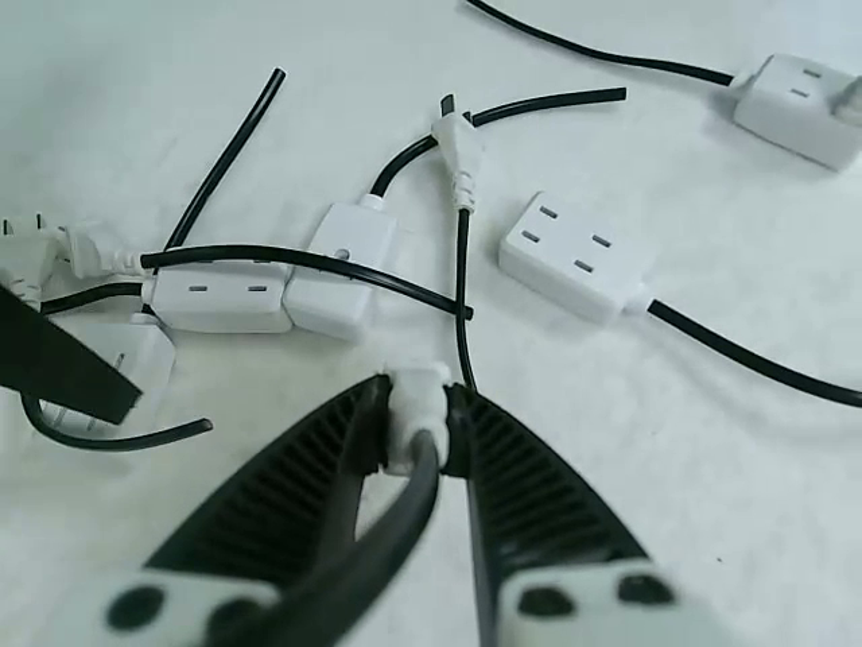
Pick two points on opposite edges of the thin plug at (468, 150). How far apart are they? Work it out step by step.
Actual span ≈ 1.7 cm
Opposite edges: (445, 158), (482, 147)
Span in pixels = √((482 - 445)² + (158 - 147)²) = 39 px
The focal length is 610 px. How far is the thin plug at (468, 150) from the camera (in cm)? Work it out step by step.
Depth = focal length × actual span / span in pixels = 610 × 1.7 / 39 = 26.6 cm
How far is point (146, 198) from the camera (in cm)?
27.5
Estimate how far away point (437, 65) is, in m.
0.289
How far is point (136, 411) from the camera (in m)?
0.215
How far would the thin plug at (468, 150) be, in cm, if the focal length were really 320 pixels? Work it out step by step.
Depth = focal length × actual span / span in pixels = 320 × 1.7 / 39 = 13.9 cm
